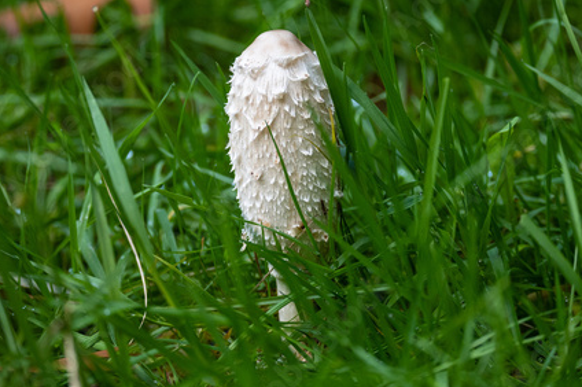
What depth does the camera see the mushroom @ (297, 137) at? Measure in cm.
44.7
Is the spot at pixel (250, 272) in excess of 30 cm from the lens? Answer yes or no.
yes
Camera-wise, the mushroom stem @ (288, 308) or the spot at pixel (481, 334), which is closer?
spot at pixel (481, 334)
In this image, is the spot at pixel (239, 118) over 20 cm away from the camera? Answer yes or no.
yes
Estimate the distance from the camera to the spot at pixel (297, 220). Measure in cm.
46.3
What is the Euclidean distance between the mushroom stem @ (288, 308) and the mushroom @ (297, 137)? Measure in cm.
9.2
